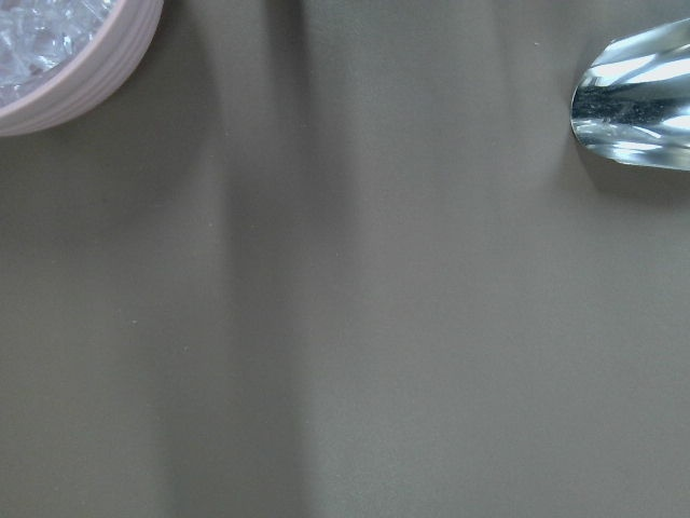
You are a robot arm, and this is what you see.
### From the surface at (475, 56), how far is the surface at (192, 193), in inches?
approximately 7.6 in

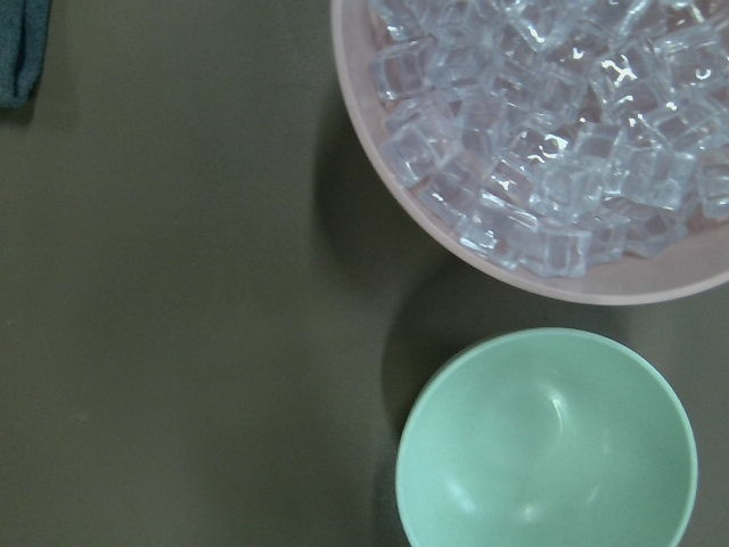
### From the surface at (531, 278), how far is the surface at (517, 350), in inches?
approximately 4.0 in

